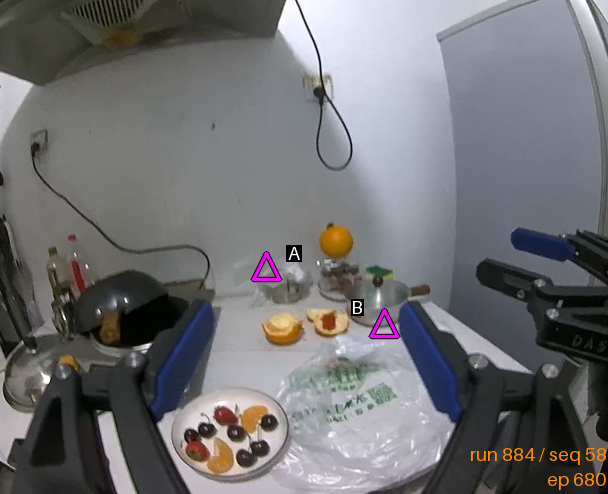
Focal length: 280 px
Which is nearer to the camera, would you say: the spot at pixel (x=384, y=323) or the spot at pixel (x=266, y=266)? The spot at pixel (x=384, y=323).
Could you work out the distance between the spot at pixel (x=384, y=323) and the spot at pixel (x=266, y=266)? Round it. 0.42 metres.
